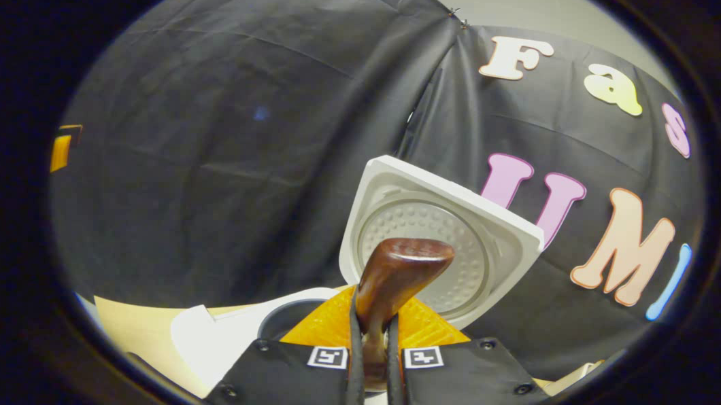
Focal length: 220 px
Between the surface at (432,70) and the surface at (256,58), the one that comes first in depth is the surface at (256,58).
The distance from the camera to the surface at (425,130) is seventy-two centimetres.
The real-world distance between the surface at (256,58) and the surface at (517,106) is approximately seventy-eight centimetres.
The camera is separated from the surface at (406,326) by nine centimetres.
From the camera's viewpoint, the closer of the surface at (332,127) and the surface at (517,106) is the surface at (517,106).
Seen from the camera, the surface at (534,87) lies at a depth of forty-two centimetres.
